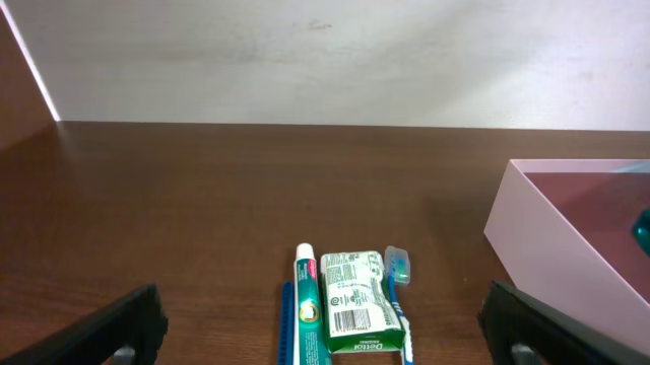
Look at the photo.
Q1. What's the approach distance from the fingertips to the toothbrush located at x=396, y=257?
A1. 181 mm

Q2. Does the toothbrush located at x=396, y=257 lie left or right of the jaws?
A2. right

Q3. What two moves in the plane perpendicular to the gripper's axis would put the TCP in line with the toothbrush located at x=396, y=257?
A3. right by 68 mm, down by 129 mm

